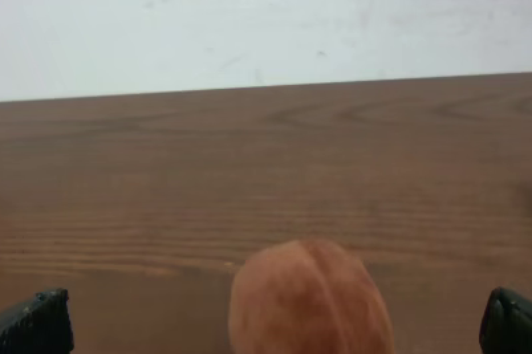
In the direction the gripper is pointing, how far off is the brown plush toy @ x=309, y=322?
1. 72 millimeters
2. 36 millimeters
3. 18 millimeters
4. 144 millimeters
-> 1
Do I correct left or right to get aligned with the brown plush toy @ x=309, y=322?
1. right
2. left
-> 1
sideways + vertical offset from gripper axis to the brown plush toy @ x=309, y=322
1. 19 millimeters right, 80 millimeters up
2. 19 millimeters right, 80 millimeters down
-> 2
